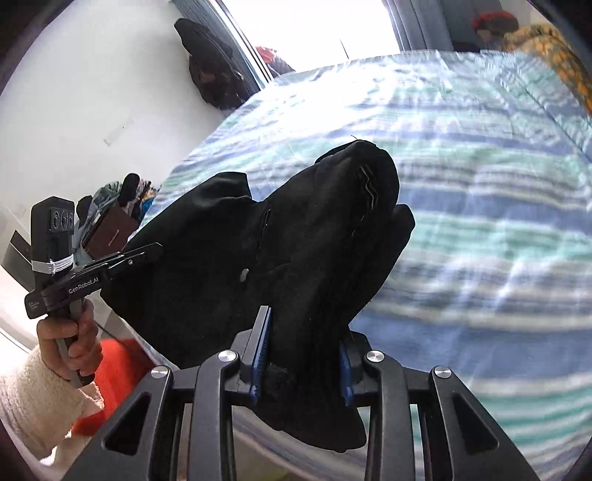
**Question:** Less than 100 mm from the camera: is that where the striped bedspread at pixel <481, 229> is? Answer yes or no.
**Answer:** No.

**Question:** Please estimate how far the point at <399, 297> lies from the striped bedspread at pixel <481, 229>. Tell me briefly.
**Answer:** Roughly 145 mm.

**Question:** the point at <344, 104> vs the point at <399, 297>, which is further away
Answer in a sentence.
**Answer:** The point at <344, 104> is deeper.

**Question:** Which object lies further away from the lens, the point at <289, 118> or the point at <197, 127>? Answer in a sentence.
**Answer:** The point at <197, 127> sits farther back.

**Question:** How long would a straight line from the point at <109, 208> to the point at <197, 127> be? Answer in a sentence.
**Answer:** They're about 1397 mm apart.

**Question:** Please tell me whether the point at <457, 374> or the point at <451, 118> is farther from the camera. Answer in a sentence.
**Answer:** The point at <451, 118> is further.

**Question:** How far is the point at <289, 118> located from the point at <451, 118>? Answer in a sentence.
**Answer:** It's about 503 mm.

